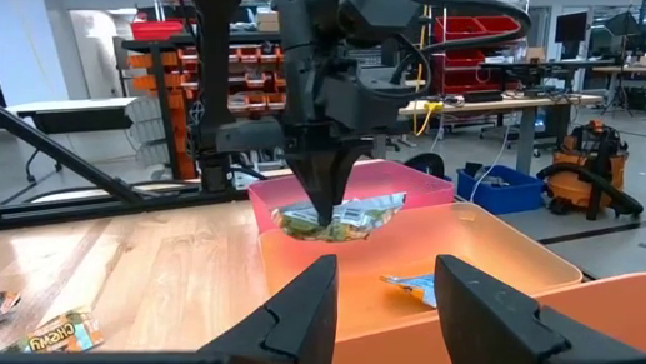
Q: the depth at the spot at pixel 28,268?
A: Approximately 54.1 cm.
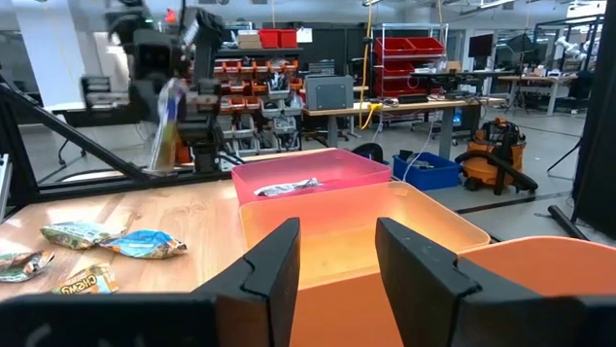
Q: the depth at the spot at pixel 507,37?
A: Approximately 481.9 cm.
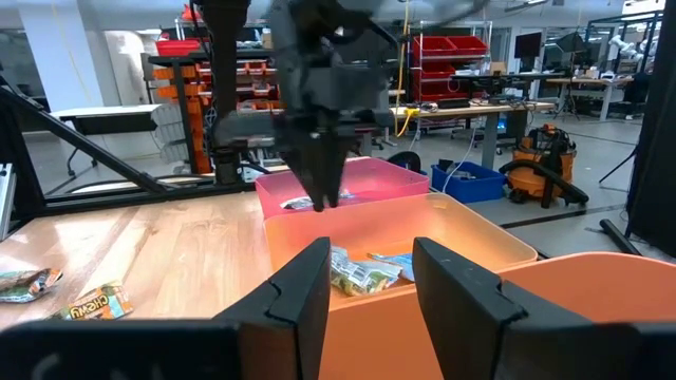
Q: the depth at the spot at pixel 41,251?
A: Approximately 51.1 cm.
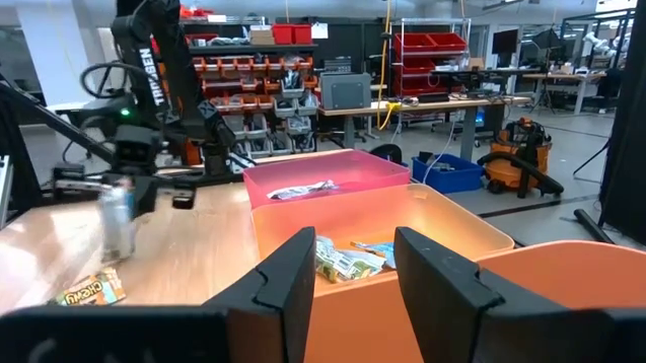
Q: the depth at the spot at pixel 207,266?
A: Approximately 43.0 cm.
